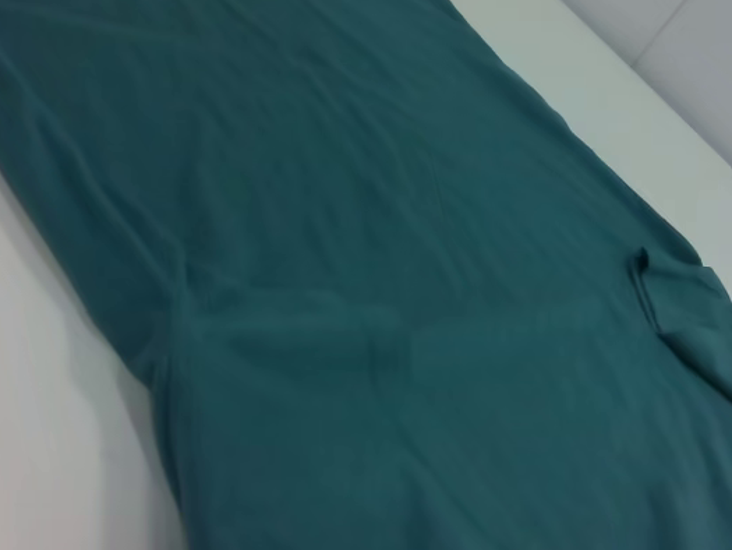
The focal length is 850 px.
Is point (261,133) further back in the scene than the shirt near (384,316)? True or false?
true
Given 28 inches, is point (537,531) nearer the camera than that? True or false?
true
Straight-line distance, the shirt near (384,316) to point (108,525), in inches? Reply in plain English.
Measured in 3D, the distance from the shirt near (384,316) to point (108,525) is 6.5 inches.
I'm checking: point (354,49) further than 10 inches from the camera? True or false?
true
